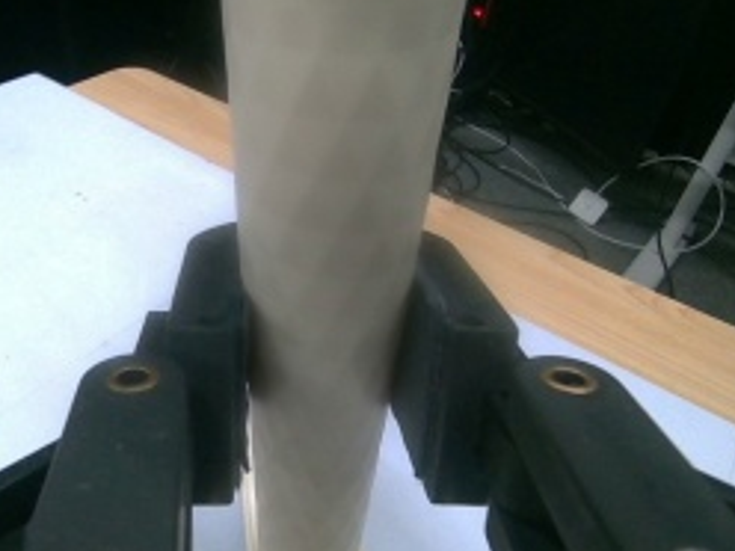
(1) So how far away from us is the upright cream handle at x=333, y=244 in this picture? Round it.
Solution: about 8 cm
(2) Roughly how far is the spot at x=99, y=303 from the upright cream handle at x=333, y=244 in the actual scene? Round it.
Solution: about 26 cm
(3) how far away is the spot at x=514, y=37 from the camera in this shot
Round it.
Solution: about 187 cm
